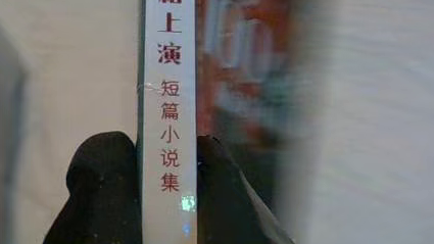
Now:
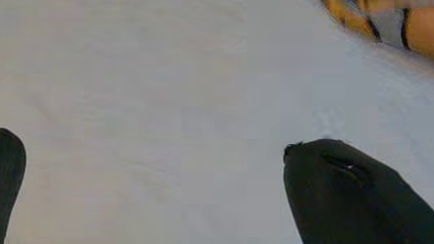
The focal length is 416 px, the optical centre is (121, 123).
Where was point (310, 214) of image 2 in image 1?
on the gripper
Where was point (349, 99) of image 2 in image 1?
out of view
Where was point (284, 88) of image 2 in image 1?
out of view
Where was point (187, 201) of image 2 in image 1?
out of view
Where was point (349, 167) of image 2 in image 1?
on the gripper
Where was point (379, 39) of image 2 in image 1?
out of view
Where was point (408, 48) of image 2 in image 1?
out of view
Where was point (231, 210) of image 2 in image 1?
out of view
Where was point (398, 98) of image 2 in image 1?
out of view
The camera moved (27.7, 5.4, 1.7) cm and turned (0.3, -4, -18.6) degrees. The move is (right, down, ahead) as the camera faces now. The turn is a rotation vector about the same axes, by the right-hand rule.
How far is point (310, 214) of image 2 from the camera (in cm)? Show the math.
Same point in image 1: it moves with the camera, so can't triangulate
Depth by eye ≈ 8.9 cm
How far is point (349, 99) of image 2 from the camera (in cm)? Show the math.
Same point in image 1: out of view, so can't triangulate
Depth by eye ≈ 42.2 cm
